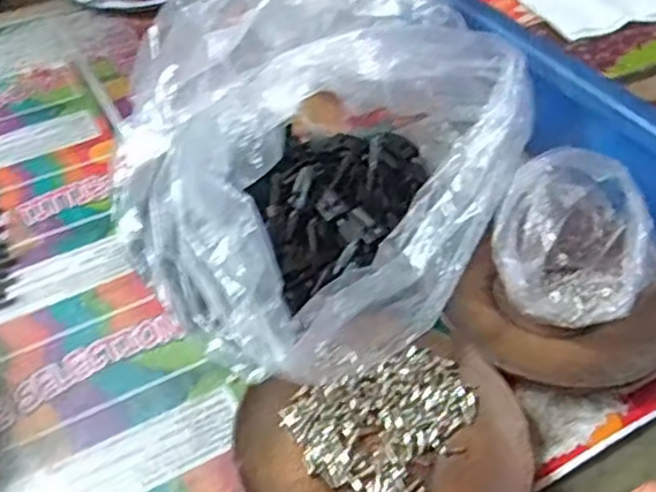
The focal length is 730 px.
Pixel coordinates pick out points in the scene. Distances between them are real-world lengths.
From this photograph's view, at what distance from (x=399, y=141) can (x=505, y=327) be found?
137 millimetres

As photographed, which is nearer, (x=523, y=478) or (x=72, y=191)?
(x=523, y=478)

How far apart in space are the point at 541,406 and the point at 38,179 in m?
0.299

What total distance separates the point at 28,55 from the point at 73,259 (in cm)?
20.7

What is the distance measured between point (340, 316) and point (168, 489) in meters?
0.099

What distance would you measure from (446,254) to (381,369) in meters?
0.061

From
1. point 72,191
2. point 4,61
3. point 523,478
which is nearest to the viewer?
point 523,478

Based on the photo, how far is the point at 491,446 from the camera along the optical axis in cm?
30.2

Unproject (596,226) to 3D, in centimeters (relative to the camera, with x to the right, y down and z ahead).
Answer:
(13.3, -1.0, 36.8)

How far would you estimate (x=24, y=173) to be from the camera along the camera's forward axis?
1.385 ft

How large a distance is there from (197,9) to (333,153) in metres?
0.119

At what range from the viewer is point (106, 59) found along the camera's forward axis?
512mm

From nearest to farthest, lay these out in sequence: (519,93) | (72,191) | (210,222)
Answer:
(210,222) < (519,93) < (72,191)

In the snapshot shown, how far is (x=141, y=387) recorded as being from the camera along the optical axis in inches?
12.95

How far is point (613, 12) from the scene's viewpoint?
503 millimetres

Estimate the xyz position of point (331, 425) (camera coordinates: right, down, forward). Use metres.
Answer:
(0.001, 0.075, 0.308)

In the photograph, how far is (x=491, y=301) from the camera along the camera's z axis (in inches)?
14.04

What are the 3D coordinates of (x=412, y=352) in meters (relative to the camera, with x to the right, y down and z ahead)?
(0.037, 0.047, 0.331)

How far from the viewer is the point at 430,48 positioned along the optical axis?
0.369 metres

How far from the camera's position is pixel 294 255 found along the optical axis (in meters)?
0.371

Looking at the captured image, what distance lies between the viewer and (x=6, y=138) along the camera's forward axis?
441mm

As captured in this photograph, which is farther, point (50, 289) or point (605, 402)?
point (50, 289)

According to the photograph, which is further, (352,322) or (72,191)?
(72,191)
